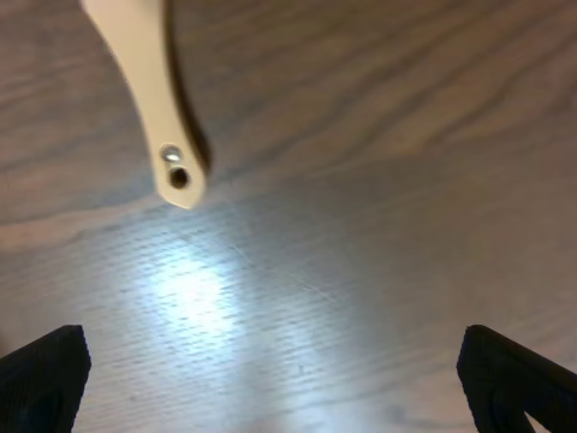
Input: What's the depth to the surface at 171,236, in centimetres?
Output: 21.8 centimetres
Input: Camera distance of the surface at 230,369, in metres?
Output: 0.257 metres
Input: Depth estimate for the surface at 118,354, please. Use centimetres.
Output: 24.5 centimetres
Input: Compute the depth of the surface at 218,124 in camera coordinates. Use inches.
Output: 7.8 inches
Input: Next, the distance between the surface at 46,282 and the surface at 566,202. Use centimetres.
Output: 30.8 centimetres
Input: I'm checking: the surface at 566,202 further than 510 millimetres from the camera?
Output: Nope
